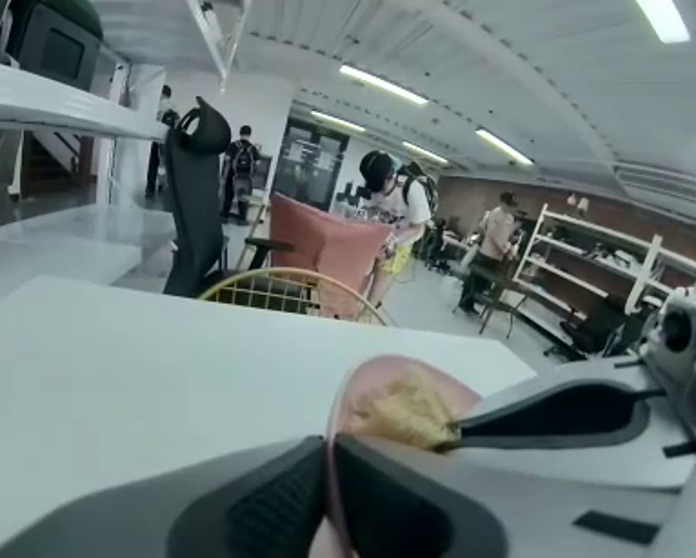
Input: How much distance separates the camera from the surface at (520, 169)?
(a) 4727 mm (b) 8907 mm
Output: (a)
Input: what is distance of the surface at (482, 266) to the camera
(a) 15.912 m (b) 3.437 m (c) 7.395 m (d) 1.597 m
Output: (b)
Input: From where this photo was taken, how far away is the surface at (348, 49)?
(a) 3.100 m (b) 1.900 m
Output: (a)
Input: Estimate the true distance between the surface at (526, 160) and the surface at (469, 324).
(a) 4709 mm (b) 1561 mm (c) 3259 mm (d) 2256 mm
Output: (c)
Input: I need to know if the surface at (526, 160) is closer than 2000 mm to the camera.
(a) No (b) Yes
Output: (a)
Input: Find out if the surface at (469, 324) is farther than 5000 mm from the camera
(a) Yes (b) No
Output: (b)
